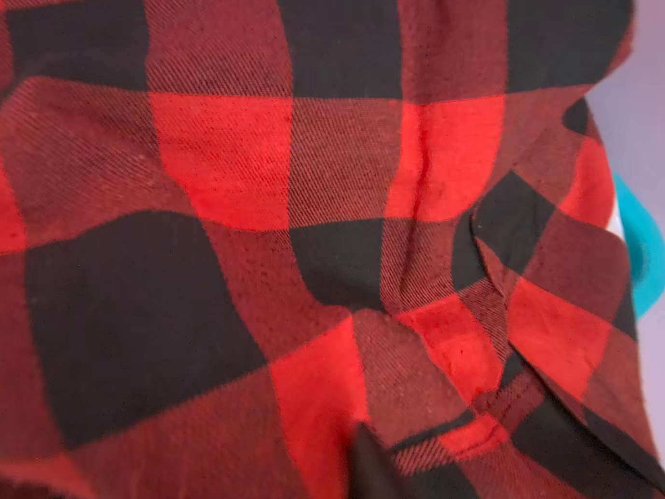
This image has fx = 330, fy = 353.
camera to point 197,137 distance pls
I'd say 94 mm.
Tell me: point 343,113 or point 622,211, which is nearer the camera?
It looks like point 343,113 is nearer.
delta depth point 438,184 vs point 243,112?
Point 438,184 sits 32 mm further back.
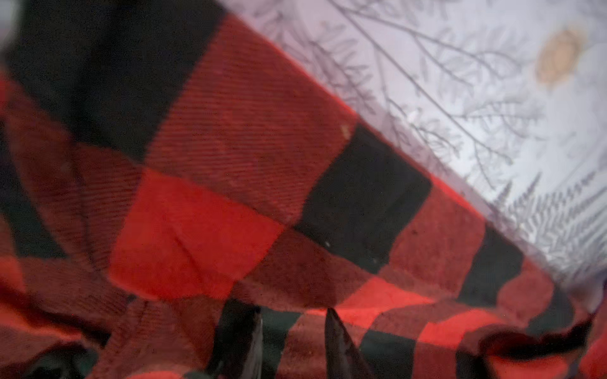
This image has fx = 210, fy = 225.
camera to point 530,110 distance pls
I'd say 87 mm.
Tell me: point 68,277 or point 366,341, which is nearer the camera?
It looks like point 68,277 is nearer.
delta depth point 542,158 vs point 239,335?
Point 542,158 sits 24 mm further back.
